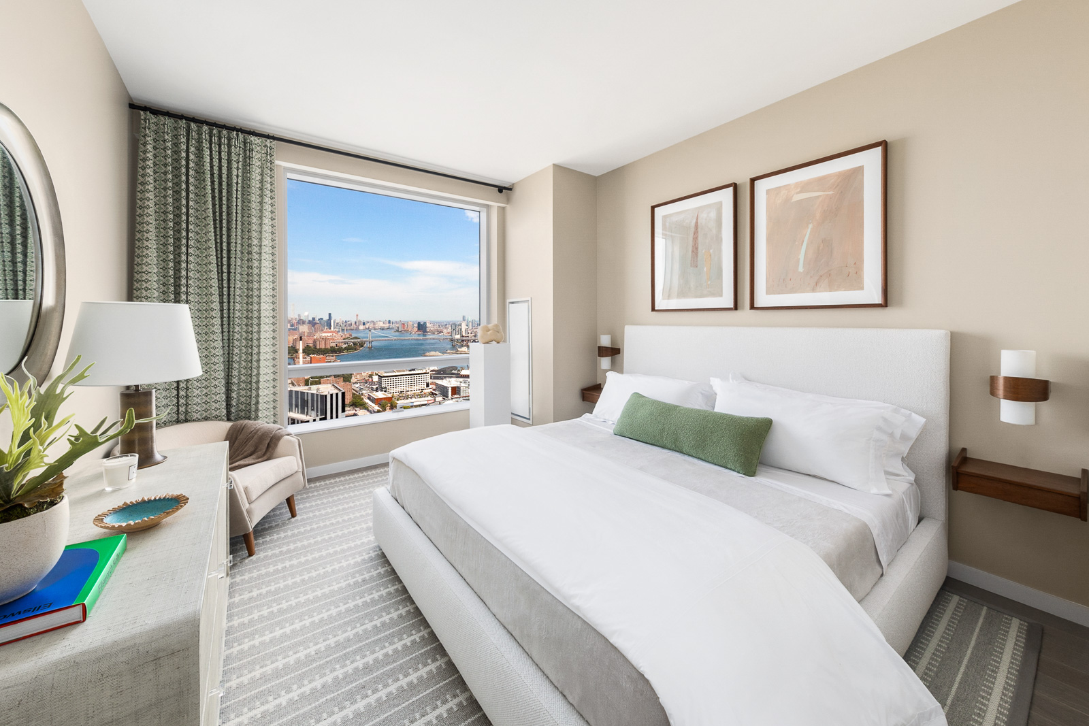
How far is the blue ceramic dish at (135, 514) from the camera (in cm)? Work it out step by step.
Edges: (93, 523), (189, 499)
Physical size ≈ 28.4 cm
Size in the image = sqrt((189 - 93)^2 + (523 - 499)^2) = 99 px
Focal length ≈ 440 px
Depth = focal length * physical size / size in the image = 440 * 28.4 / 99 = 126.2 cm
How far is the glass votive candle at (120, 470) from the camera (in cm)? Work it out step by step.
Edges: (120, 454), (120, 489)
Physical size ≈ 11.8 cm
Size in the image = 489 - 454 = 35 px
Depth = focal length * physical size / size in the image = 440 * 11.8 / 35 = 148.3 cm
